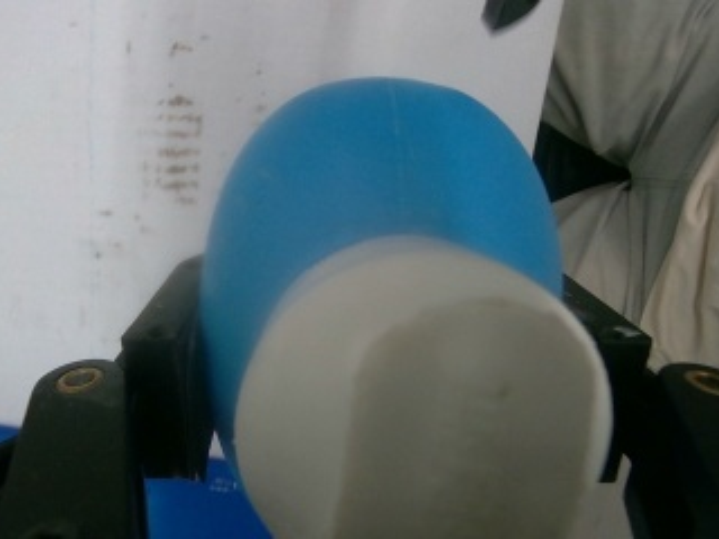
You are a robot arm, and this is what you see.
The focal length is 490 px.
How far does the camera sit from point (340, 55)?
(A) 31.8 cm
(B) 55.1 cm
A
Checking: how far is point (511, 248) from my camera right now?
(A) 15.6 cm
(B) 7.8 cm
B
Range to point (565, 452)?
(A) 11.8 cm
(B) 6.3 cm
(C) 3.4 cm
B
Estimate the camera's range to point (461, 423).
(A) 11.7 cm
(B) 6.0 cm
B
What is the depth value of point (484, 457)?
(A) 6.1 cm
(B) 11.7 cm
A
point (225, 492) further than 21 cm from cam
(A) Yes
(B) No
A
